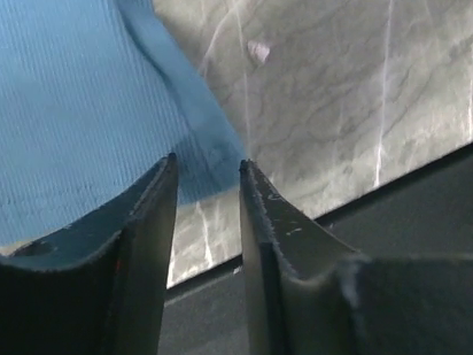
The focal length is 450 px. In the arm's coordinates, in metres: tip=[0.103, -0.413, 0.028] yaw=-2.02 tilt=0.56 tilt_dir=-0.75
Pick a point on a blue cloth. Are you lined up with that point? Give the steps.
Blue cloth: at (26, 83)
Where the gripper would land: (202, 151)
Offset right in the picture ≈ -0.058 m
Offset up in the picture ≈ 0.028 m
Picture right, in the arm's axes = (cos(yaw), sin(yaw)) = (cos(-2.02), sin(-2.02)) = (-0.434, -0.901)
Picture up, in the arm's axes = (-sin(yaw), cos(yaw)) = (0.901, -0.434)
Move = offset right × picture right + offset up × picture up = -0.058 × (-0.434, -0.901) + 0.028 × (0.901, -0.434) = (0.050, 0.040) m
Goal = tip + move = (0.103, -0.413) + (0.050, 0.040) = (0.153, -0.373) m
Distance to move = √(0.050² + 0.040²) = 0.064 m
Lined up (within 0.02 m)? 0.064 ≥ 0.02, so no
